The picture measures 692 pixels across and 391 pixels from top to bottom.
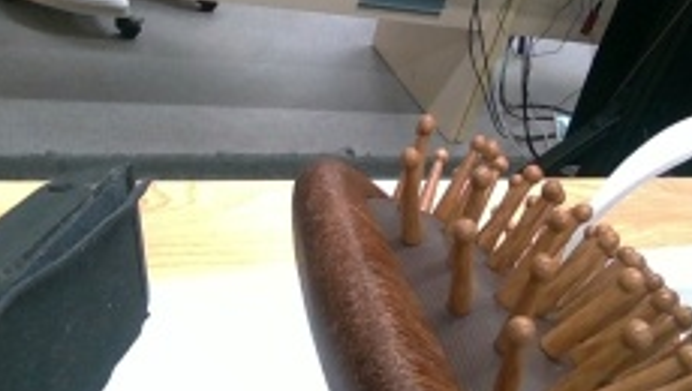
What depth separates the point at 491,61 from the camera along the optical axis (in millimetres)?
1596

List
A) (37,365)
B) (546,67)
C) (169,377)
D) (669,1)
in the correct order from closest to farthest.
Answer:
(37,365) → (169,377) → (669,1) → (546,67)

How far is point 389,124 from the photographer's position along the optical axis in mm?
1719

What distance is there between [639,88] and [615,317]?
140.4cm

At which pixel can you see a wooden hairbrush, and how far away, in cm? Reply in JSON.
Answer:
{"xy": [491, 362], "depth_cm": 6.8}

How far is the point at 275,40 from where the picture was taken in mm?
1947

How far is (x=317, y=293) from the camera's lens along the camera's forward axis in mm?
83

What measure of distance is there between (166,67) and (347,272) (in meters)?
1.686

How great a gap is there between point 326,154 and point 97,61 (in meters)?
0.613

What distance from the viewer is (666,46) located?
49.51 inches

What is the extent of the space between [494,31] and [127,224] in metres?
1.561

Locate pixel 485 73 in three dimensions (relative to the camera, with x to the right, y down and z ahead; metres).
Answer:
(0.353, -0.307, 1.613)

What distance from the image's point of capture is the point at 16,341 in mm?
65

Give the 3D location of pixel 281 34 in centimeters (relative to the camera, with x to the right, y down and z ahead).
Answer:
(-19.8, -49.7, 199.4)

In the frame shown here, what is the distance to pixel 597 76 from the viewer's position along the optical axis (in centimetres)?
138.6

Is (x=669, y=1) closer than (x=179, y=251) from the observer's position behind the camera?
No

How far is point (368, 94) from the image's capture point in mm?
1826

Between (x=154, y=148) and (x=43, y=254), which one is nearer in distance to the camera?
(x=43, y=254)
